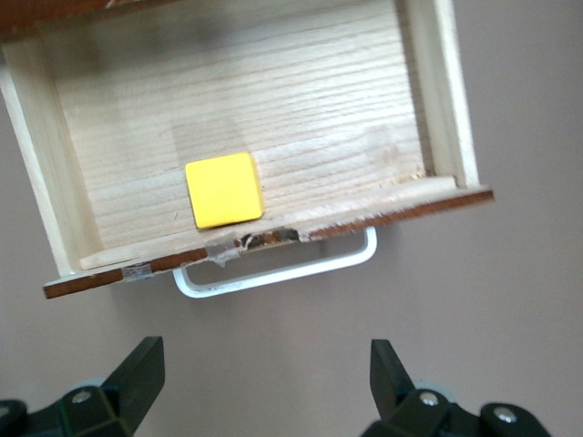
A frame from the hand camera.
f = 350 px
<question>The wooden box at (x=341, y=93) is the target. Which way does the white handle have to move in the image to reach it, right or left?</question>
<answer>Right.</answer>
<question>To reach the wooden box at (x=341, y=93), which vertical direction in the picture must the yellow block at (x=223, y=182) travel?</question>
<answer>Up.</answer>
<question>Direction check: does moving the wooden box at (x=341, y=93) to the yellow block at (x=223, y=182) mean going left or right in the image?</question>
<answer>Left.</answer>
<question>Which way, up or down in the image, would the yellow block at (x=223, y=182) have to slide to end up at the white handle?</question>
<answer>Down.</answer>
